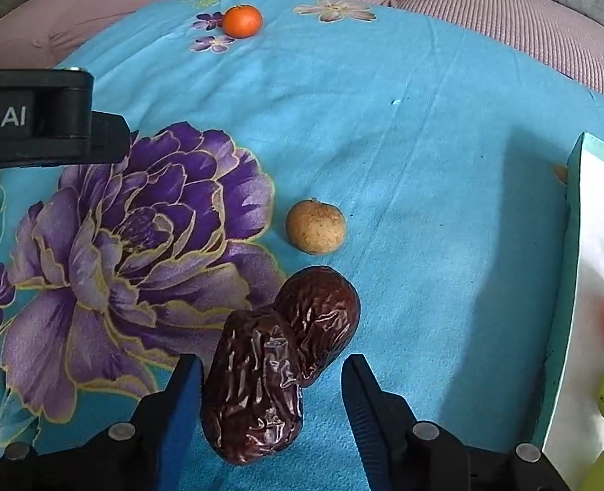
<question>Point (x=92, y=33) or the small tan fruit at (x=316, y=235), which one's closer?
[1] point (x=92, y=33)
[2] the small tan fruit at (x=316, y=235)</question>
<answer>[2]</answer>
<question>At what distance from the camera does point (x=324, y=127) appear?
[1] 106 mm
[2] 51 mm
[3] 223 mm</question>
<answer>[3]</answer>
<question>How far would I have to move to get from the small tan fruit at (x=316, y=235) to point (x=84, y=357) in a straight line?
[1] 122 mm
[2] 64 mm</question>
<answer>[1]</answer>
<question>Depth reading at the tray at (x=565, y=279)?
[1] 66 mm
[2] 97 mm
[3] 144 mm</question>
<answer>[3]</answer>
<question>How distant is the tray at (x=565, y=279) from the orange at (x=242, y=22)?
[1] 334 mm
[2] 701 mm
[3] 1471 mm
[4] 3086 mm</question>
<answer>[1]</answer>
<question>Which one is more in the foreground, the orange at (x=242, y=22) or point (x=533, y=310)?
[1] the orange at (x=242, y=22)
[2] point (x=533, y=310)</question>
<answer>[2]</answer>
